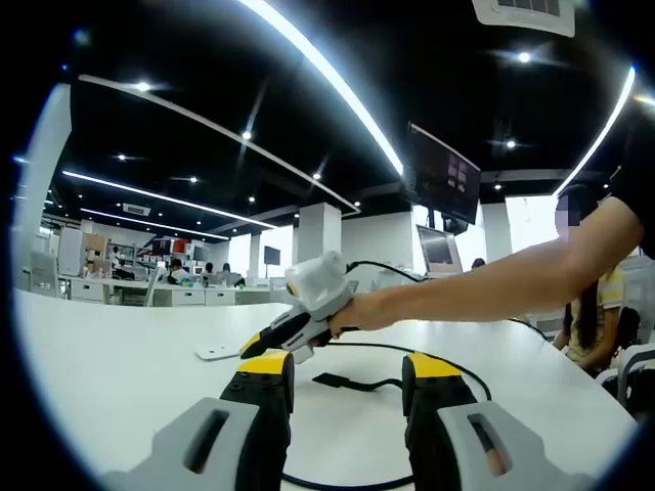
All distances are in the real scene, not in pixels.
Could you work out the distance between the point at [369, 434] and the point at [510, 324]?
0.561 m
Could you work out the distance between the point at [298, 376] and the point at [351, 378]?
0.078 m
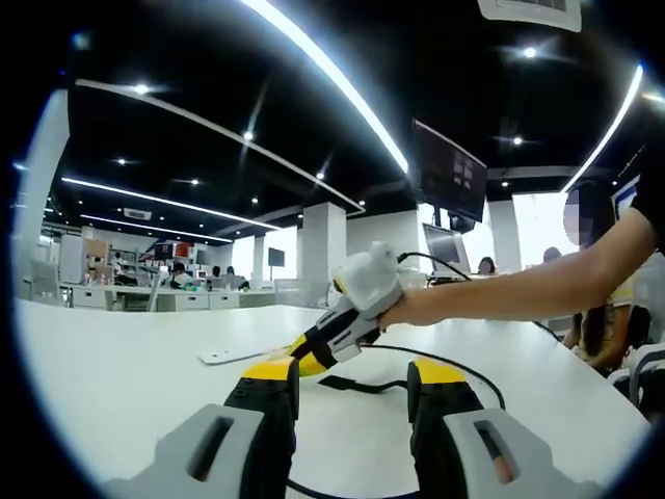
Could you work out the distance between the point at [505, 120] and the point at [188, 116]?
3.835 m
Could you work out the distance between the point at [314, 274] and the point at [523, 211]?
4.621 m
